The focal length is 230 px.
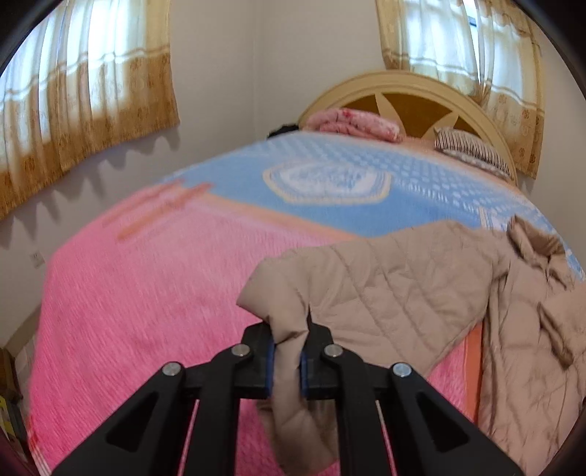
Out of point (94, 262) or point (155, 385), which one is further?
point (94, 262)

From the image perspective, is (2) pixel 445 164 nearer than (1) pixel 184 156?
Yes

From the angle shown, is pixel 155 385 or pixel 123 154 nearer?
pixel 155 385

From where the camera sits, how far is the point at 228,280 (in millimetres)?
270

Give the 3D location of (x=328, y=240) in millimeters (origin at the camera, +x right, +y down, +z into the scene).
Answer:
(63, -14, 339)

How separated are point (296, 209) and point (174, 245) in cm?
22.6

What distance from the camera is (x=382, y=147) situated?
3.058ft

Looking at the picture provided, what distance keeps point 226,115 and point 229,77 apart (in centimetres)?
35.8

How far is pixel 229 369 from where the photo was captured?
0.214 feet

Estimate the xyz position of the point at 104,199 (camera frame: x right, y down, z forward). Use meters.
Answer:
(-1.107, -0.302, 1.009)

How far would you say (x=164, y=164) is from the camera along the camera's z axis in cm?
132.4

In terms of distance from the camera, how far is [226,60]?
132.4 cm

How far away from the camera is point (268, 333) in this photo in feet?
0.294

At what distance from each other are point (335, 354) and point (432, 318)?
15.7cm

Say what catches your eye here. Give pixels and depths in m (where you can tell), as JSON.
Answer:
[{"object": "jacket", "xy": [526, 330]}, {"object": "pink blanket", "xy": [147, 310], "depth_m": 0.223}]

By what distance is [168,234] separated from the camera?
13.76 inches

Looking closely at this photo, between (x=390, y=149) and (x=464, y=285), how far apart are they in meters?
0.929

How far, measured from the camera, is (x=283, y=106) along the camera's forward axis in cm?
175.0
